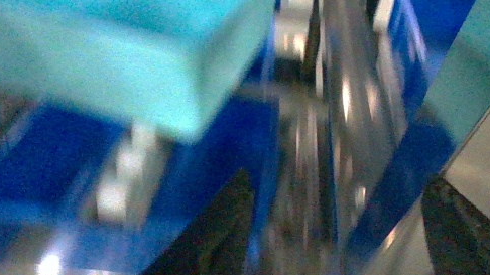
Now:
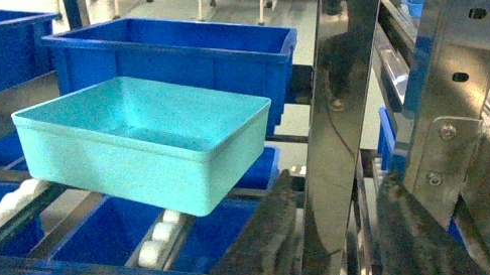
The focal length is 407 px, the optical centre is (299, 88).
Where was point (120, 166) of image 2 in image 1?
[61, 57]
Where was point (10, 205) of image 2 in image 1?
out of view
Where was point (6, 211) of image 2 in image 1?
out of view
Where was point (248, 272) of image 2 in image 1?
on the gripper
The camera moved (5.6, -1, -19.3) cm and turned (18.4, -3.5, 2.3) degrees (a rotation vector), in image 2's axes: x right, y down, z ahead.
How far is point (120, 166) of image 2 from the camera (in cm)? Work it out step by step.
In image 1: (61, 57)
Lens distortion: small
Without the rotation = (61, 57) rotated by (-18.4, 3.5, -2.3) degrees = (88, 198)
Shift in x = 88 − 120 = -32 px
Pixels from centre = 88 − 299 = -211 px
Depth = (focal length × move right − pixels from centre × move ahead) ÷ shift = (407 × 5.6 − (-211) × (-19.3)) ÷ (-32) = (2279.2 − 4072.3) ÷ (-32) = -1793.1 ÷ (-32) = 56.0 cm
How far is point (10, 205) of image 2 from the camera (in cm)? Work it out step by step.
In image 1: out of view, so can't triangulate
Depth ≈ 55.1 cm
